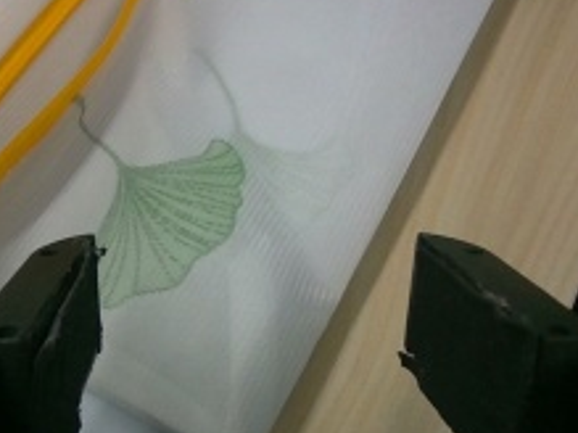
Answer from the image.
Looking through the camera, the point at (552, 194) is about 0.19 m away.
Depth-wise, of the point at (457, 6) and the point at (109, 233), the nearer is the point at (109, 233).
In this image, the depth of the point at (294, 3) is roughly 0.18 m.
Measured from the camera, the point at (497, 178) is 0.18 m away.
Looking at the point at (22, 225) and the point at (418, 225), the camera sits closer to the point at (22, 225).
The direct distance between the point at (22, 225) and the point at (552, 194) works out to 0.15 m.
